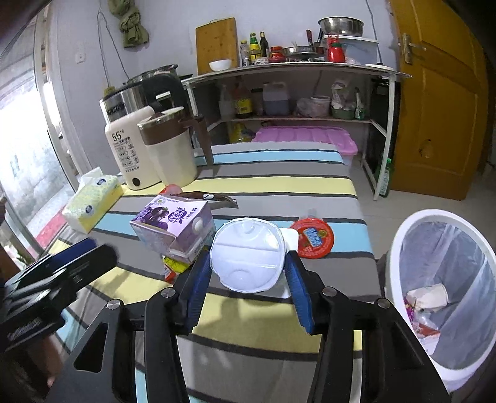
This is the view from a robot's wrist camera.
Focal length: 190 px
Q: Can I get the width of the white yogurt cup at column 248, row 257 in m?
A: 0.045 meters
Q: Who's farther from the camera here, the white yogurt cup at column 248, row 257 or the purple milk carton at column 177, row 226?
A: the purple milk carton
